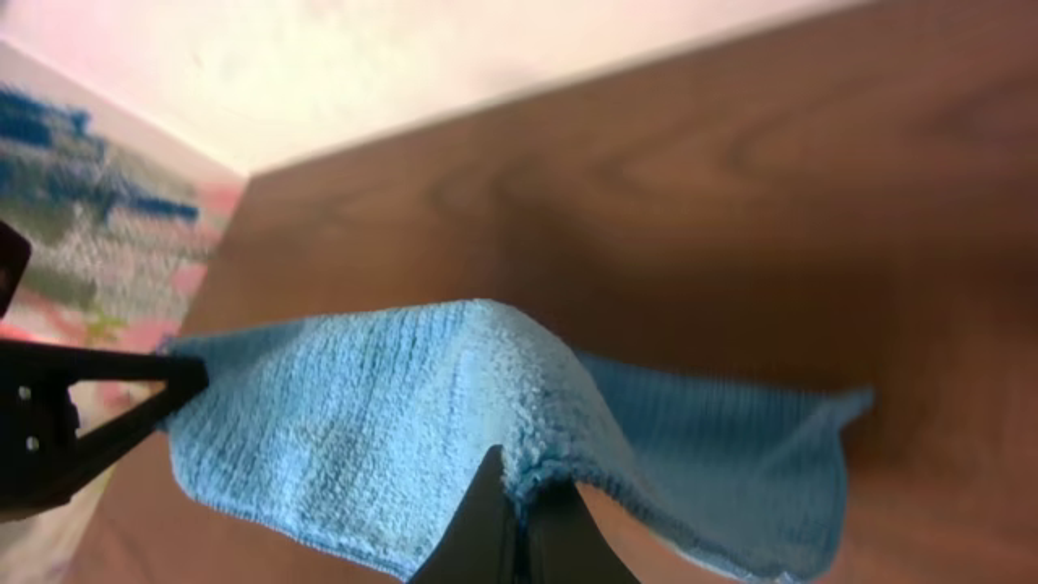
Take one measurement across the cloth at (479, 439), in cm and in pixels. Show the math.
True size ≈ 30.2 cm
Opposite edges: (171, 438), (837, 441)
Apparent size = √((837 - 171)² + (441 - 438)²) = 666 px
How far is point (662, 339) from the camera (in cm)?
31.3
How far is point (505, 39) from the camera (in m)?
0.457
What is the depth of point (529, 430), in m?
0.087
